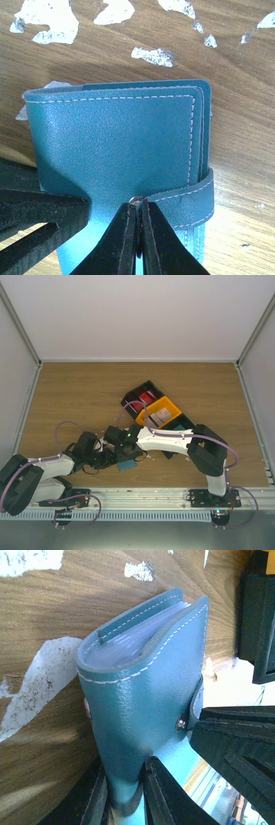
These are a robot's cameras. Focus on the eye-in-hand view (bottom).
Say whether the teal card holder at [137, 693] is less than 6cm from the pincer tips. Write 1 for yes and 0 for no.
1

